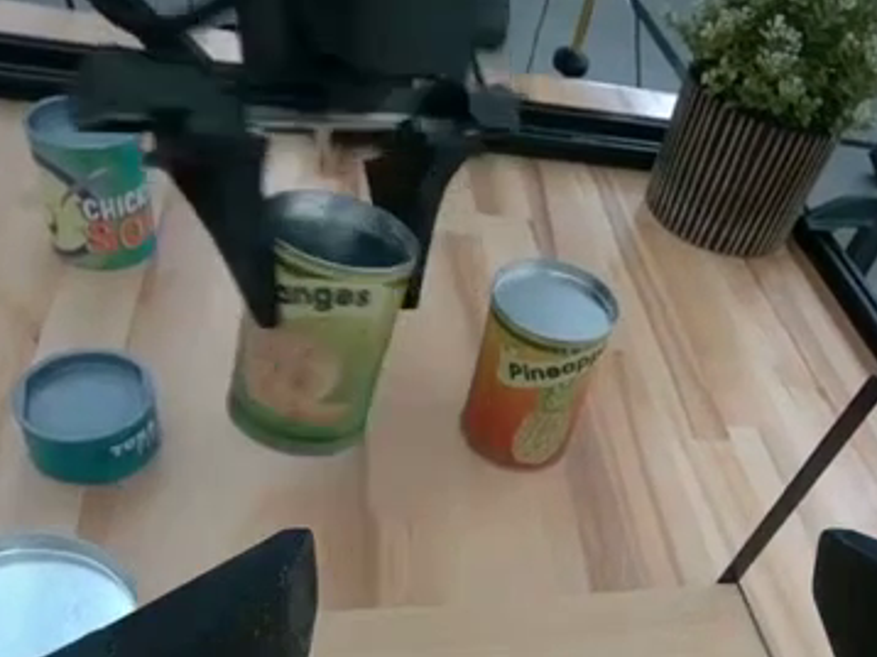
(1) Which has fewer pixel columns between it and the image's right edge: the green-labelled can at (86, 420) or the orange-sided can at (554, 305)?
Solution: the orange-sided can
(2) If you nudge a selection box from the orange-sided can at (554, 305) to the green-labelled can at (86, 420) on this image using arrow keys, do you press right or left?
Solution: left
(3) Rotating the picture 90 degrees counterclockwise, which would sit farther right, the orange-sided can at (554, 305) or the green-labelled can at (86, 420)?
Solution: the green-labelled can
